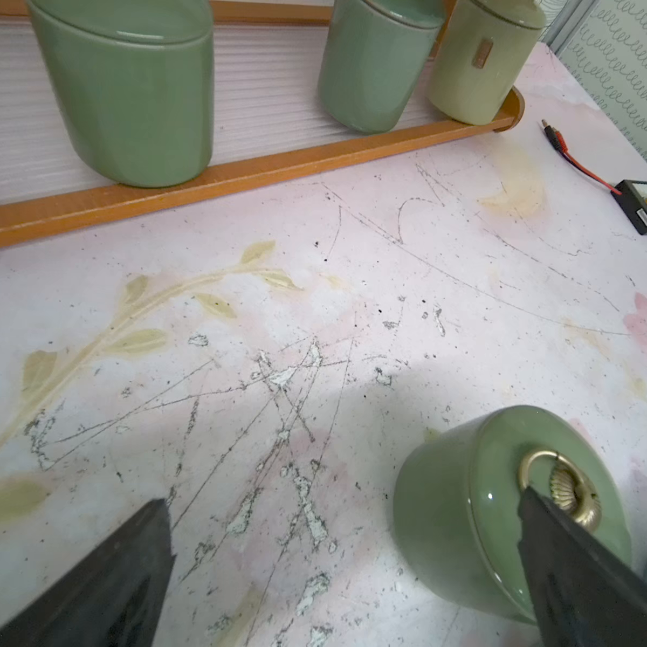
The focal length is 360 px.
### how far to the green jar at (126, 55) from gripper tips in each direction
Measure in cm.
left 9.2; up 11.0; forward 11.8

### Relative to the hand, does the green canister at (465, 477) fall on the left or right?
right

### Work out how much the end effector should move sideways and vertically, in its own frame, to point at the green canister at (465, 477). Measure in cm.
right 4.5; down 2.7

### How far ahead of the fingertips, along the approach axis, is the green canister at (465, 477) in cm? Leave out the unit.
3.5

